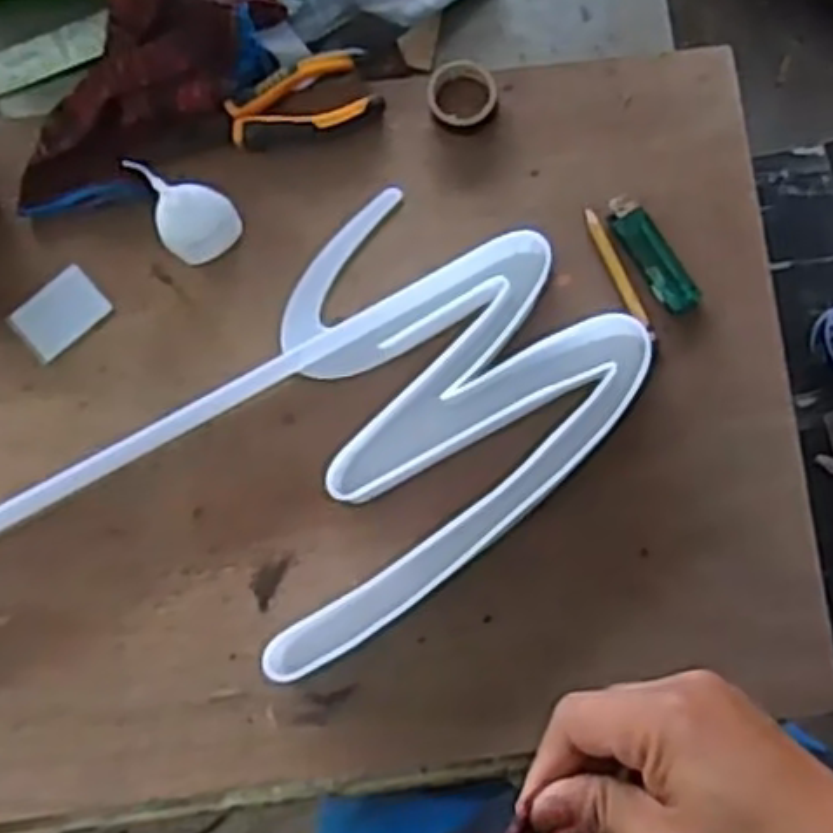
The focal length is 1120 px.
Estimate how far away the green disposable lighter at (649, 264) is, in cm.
70.6
